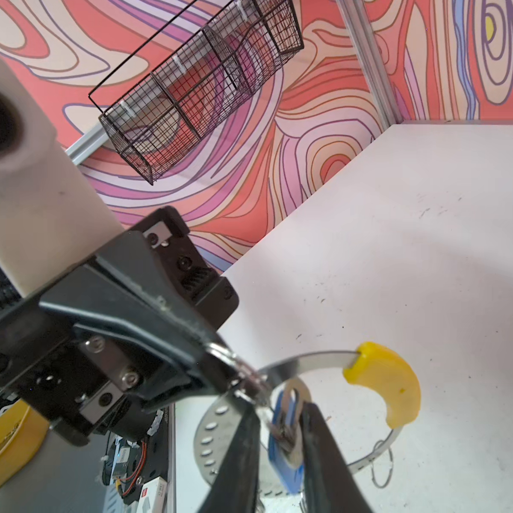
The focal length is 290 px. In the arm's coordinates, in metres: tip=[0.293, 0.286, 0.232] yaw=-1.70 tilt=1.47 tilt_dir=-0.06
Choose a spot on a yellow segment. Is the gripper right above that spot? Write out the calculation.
Yellow segment: at (394, 372)
Where the gripper would land: (273, 419)
Error right in the image ≈ 0.040 m
Error up in the image ≈ 0.011 m
Image right, in the arm's axes = (cos(yaw), sin(yaw)) = (cos(-1.70), sin(-1.70)) = (-0.129, -0.992)
Image up, in the arm's axes = (-sin(yaw), cos(yaw)) = (0.992, -0.129)
Move = error right · image right + error up · image up = 0.040 · (-0.129, -0.992) + 0.011 · (0.992, -0.129) = (0.006, -0.041) m
Target = tip + move = (0.293, 0.286) + (0.006, -0.041) = (0.299, 0.245) m
Distance to move = √(0.006² + (-0.041)²) = 0.041 m
Lined up (within 0.02 m)? 0.041 ≥ 0.02, so no
